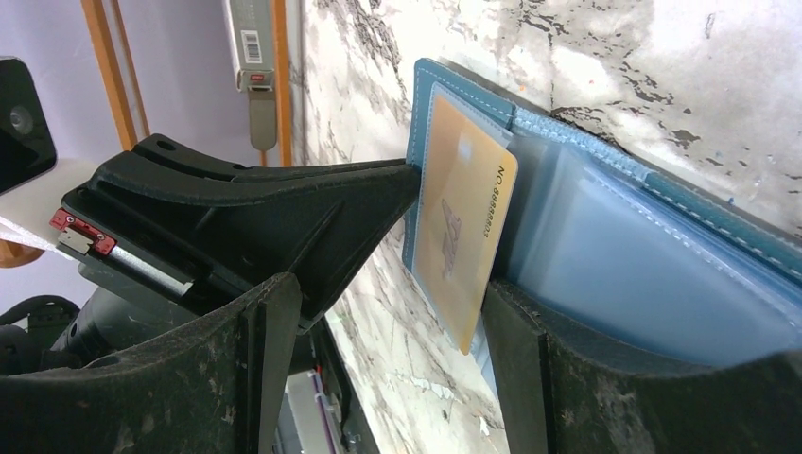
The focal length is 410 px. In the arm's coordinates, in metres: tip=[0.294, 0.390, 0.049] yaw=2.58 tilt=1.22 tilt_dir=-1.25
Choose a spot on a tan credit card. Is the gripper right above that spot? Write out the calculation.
Tan credit card: pixel (469, 167)
Going straight down, the gripper lands at: (446, 271)
Error right in the image: about 0.018 m
Error up in the image: about 0.041 m
Image right, in the arm's axes = (cos(yaw), sin(yaw)) = (cos(2.58), sin(2.58)) = (-0.846, 0.533)
Image up, in the arm's axes = (-sin(yaw), cos(yaw)) = (-0.533, -0.846)
Move = error right * image right + error up * image up = 0.018 * (-0.846, 0.533) + 0.041 * (-0.533, -0.846) = (-0.037, -0.025) m
New position = tip + move = (0.294, 0.390) + (-0.037, -0.025) = (0.257, 0.365) m
Distance to move = sqrt((-0.037)^2 + (-0.025)^2) = 0.045 m
Lined up (within 0.02 m)? 0.045 >= 0.02, so no
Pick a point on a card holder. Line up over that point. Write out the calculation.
Card holder: pixel (633, 254)
Going straight down, the gripper lands at: (446, 271)
Error right in the image: about 0.073 m
Error up in the image: about 0.026 m
Image right, in the arm's axes = (cos(yaw), sin(yaw)) = (cos(2.58), sin(2.58)) = (-0.846, 0.533)
Image up, in the arm's axes = (-sin(yaw), cos(yaw)) = (-0.533, -0.846)
Move = error right * image right + error up * image up = 0.073 * (-0.846, 0.533) + 0.026 * (-0.533, -0.846) = (-0.076, 0.017) m
New position = tip + move = (0.294, 0.390) + (-0.076, 0.017) = (0.218, 0.407) m
Distance to move = sqrt((-0.076)^2 + 0.017^2) = 0.078 m
Already lined up (within 0.02 m)? 0.078 >= 0.02, so no
